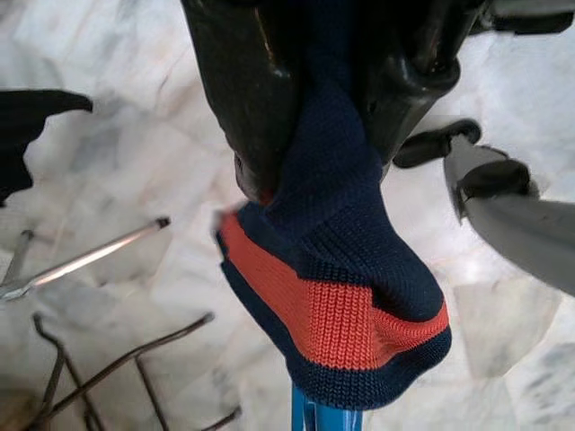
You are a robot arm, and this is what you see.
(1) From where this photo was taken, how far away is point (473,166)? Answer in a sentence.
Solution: The depth is 17.5 in.
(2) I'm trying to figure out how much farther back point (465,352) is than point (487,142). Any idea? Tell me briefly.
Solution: Looks like 6.9 in.
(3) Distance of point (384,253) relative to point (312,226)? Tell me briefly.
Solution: Estimated: 0.6 in.
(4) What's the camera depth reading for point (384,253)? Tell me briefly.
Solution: Around 2.5 in.
